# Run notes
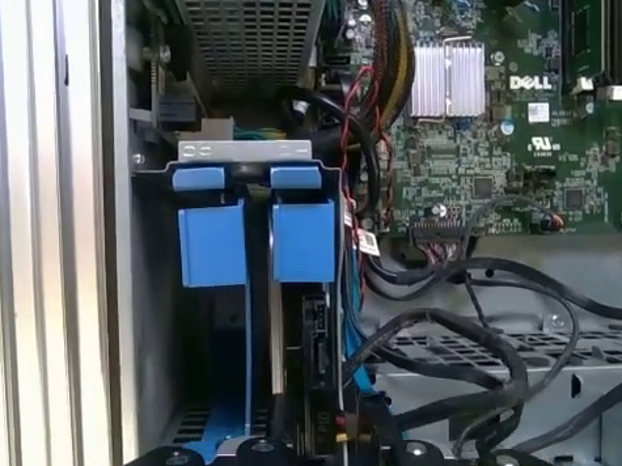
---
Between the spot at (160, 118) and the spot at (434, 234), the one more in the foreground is the spot at (160, 118).
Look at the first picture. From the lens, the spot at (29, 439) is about 30 centimeters away.
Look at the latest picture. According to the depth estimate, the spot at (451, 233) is 32 centimeters from the camera.
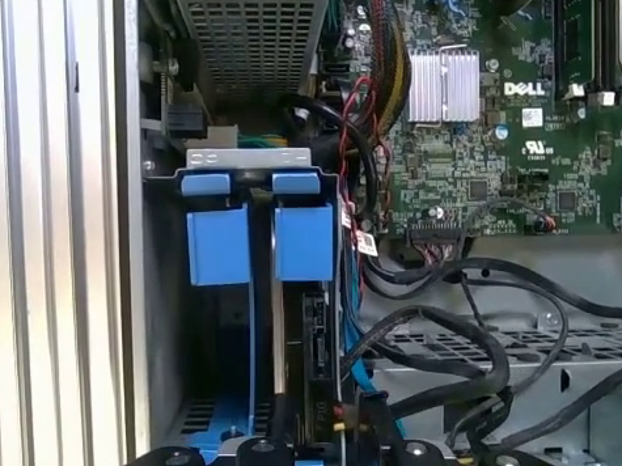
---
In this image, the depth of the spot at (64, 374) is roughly 32 centimeters.
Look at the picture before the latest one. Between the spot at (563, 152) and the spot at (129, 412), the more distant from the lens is the spot at (563, 152).
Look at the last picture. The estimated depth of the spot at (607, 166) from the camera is 34 centimeters.
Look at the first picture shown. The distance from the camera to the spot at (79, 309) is 31 centimeters.
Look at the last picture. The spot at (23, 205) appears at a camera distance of 32 centimeters.
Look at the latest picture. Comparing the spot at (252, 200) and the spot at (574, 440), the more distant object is the spot at (574, 440).
